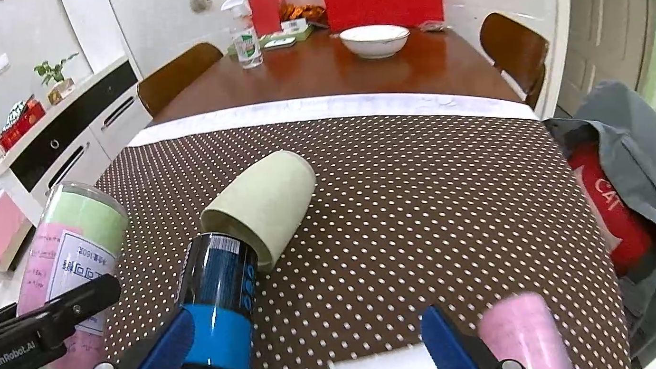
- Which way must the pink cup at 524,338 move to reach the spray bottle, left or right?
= left
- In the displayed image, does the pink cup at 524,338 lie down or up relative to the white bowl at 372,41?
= down
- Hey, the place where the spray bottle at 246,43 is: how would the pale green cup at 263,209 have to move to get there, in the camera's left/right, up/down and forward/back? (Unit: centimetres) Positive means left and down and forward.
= 12.6, -47.5, 42.5
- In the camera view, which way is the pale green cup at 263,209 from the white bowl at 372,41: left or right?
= left
